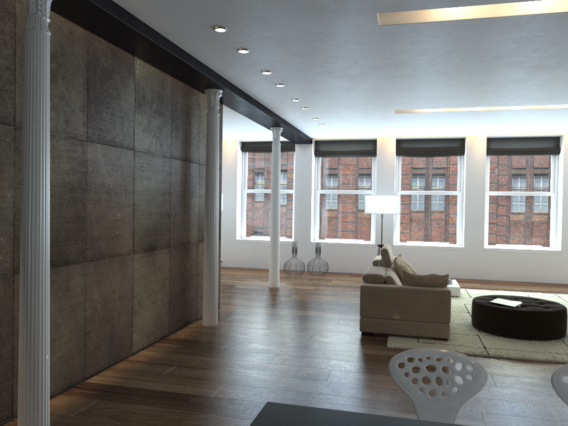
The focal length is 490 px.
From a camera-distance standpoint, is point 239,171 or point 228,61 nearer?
point 228,61

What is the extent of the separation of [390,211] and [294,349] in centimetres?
506

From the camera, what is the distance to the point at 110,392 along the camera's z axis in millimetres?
3872

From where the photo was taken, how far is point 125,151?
15.2ft

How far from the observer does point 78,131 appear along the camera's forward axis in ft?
13.0

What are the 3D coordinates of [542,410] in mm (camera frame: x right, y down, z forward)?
(1928, 1473, 3665)

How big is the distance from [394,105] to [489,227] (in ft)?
15.3

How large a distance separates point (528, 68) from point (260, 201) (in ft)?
24.2

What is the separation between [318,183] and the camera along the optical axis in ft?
37.6

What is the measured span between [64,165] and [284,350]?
9.12 ft

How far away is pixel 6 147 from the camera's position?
327 cm

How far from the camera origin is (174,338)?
18.0 ft

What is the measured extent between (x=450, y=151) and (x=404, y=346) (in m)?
6.44

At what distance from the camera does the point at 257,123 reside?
9128mm

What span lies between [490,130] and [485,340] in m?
5.24

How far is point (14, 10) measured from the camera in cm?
331

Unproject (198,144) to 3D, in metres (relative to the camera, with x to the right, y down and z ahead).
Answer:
(-1.08, -0.86, 6.20)

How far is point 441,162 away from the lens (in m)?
10.8

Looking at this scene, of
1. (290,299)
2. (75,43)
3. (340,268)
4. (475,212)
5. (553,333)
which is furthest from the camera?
(340,268)

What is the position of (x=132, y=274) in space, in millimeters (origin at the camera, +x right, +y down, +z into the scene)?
(-1473, 597, 4794)

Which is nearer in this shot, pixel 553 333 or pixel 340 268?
pixel 553 333

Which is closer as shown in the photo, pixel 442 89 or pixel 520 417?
pixel 520 417

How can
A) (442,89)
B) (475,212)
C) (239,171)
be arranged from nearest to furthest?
(442,89) < (475,212) < (239,171)
